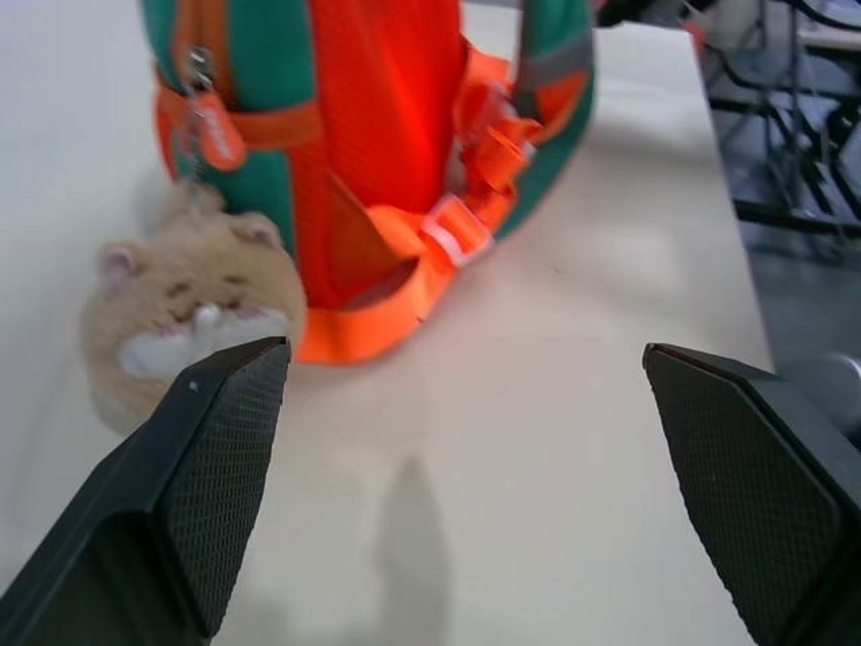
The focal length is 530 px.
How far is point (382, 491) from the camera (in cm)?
21.4
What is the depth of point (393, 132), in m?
0.21
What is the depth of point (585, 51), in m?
0.23
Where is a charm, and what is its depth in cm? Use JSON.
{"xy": [187, 315], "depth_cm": 16.6}
